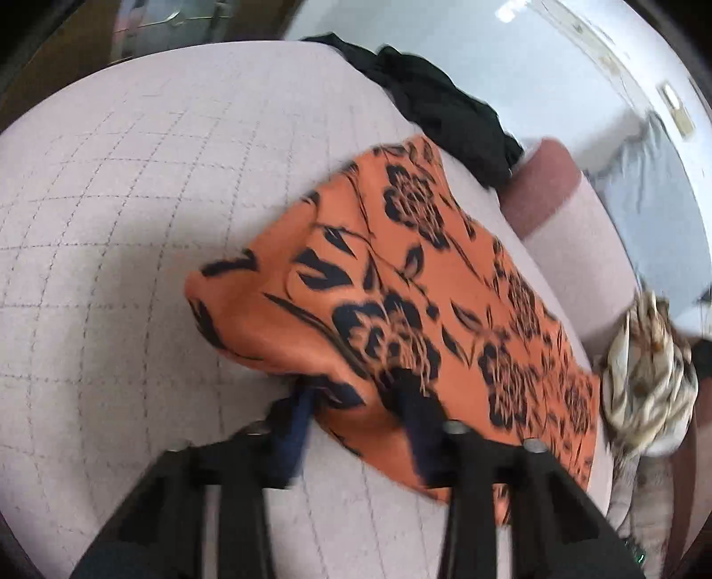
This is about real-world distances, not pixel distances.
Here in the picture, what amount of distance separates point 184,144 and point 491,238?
0.978ft

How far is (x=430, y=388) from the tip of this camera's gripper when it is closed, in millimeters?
42

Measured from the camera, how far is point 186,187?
13.4cm

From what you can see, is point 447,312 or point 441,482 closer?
point 441,482

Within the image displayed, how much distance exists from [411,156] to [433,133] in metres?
0.190

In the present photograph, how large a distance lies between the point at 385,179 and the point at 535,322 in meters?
0.232

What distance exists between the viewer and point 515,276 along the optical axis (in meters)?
0.273

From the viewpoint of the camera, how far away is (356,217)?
0.144 metres

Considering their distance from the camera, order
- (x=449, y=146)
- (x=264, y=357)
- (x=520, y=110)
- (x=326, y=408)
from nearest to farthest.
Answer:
(x=264, y=357) < (x=326, y=408) < (x=449, y=146) < (x=520, y=110)

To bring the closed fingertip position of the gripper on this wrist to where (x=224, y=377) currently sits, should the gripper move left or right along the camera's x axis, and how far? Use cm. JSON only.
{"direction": "left", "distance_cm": 5.8}

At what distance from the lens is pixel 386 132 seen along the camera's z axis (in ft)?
0.976

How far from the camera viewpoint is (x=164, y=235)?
0.384 feet

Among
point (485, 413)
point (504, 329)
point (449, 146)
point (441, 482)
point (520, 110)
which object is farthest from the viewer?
point (520, 110)

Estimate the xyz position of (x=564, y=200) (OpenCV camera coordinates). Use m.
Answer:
(0.404, -0.204, 0.382)

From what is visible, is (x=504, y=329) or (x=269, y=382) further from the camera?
(x=504, y=329)

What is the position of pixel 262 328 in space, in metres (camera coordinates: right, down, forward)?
(-0.030, 0.007, 0.085)

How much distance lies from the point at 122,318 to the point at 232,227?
79 mm

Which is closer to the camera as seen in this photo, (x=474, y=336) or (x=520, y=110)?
(x=474, y=336)

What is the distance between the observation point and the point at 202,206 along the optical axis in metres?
0.136

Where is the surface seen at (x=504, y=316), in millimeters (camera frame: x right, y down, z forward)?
(132, 8, 216)

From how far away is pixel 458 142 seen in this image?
1.113ft

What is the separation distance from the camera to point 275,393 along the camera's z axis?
119 mm

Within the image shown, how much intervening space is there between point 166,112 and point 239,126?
7.2 cm

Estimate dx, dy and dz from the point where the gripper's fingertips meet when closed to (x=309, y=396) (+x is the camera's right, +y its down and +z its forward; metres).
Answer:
(-0.017, -0.001, -0.031)

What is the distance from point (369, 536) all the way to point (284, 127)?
309 mm

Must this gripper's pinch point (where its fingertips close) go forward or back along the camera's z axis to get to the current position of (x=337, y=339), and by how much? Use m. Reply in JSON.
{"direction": "back", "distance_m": 0.031}

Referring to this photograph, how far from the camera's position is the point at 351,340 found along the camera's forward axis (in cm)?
10.6
